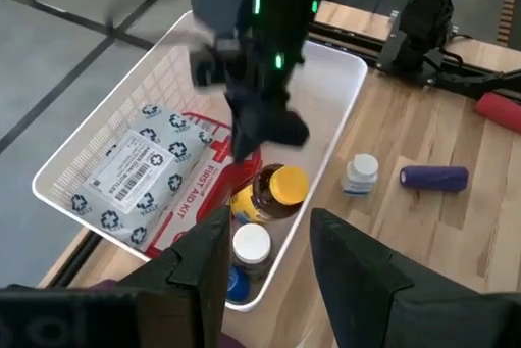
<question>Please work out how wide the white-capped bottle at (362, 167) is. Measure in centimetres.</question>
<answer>Around 5.0 centimetres.</answer>
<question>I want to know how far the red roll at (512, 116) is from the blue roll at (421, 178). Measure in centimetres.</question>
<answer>Around 24.4 centimetres.</answer>
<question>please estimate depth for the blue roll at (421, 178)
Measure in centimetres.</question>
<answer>Around 56.7 centimetres.</answer>
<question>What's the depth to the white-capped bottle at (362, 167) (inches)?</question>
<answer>Around 20.6 inches.</answer>
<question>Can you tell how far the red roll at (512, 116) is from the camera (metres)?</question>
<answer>Around 0.625 metres.</answer>
